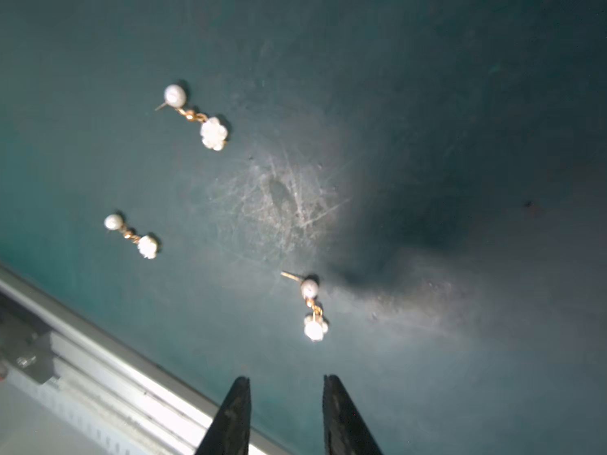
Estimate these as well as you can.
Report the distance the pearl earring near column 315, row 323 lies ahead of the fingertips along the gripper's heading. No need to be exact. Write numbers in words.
Thirty-nine millimetres.
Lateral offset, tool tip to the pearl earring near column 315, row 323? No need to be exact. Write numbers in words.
Right: seventeen millimetres.
